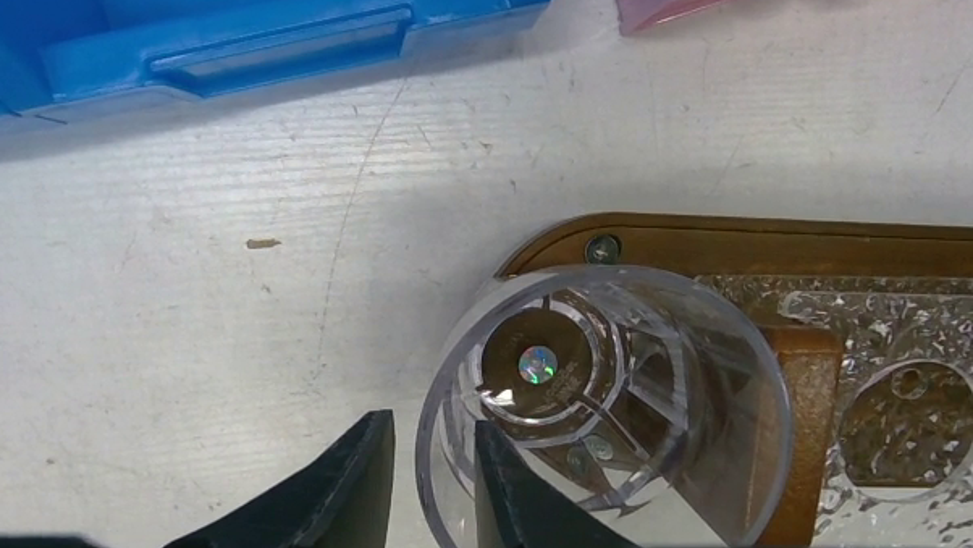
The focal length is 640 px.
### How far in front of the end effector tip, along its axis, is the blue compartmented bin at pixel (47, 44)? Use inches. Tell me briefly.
3.6 inches along the approach axis.

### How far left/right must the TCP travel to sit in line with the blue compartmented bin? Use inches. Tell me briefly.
It comes to 4.2 inches to the left.

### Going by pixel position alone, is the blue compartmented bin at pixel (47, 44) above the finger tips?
Yes.

